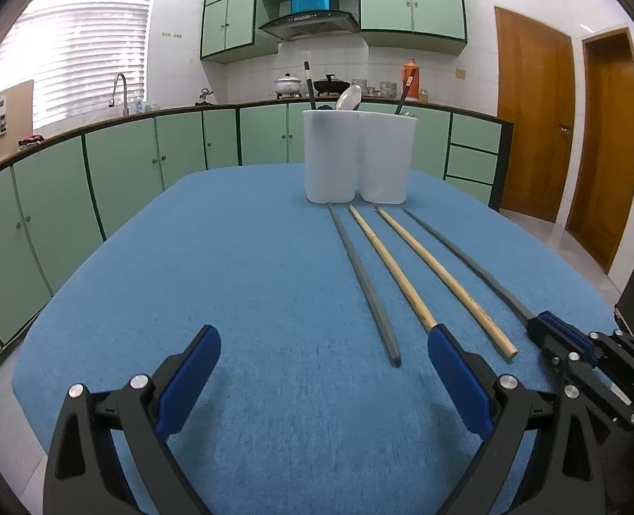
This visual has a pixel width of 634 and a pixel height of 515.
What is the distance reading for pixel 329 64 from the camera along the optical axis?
1.943 m

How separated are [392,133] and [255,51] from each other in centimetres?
251.3

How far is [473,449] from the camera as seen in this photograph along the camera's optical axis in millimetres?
77

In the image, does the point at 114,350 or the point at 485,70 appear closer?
the point at 114,350

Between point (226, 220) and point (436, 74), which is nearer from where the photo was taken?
point (226, 220)

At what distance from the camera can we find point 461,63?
5.010 ft

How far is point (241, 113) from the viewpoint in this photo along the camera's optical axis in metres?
1.914

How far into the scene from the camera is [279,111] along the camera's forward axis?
181.4 centimetres

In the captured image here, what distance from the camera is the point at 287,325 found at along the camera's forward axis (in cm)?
15.2

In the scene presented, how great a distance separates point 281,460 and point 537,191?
9.319 ft

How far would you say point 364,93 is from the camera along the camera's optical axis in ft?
5.423

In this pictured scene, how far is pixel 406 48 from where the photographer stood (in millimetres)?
1641

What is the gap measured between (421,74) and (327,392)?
2483 millimetres

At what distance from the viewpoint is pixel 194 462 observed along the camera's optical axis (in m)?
0.075

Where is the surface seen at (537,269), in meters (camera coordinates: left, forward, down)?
(-0.233, 0.202, 0.012)

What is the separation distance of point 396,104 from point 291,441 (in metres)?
1.890

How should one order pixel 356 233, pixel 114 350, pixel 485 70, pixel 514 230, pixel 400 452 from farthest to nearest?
pixel 485 70
pixel 514 230
pixel 356 233
pixel 114 350
pixel 400 452

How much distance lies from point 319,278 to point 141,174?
152.8 centimetres

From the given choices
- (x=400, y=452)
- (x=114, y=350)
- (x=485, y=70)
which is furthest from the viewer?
(x=485, y=70)

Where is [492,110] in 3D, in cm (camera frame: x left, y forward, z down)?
(-153.1, 163.2, -130.4)

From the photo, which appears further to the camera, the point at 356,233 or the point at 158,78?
the point at 158,78

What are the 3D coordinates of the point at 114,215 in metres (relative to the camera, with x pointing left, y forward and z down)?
(1.120, 1.106, -0.230)

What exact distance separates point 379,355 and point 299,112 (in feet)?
6.604
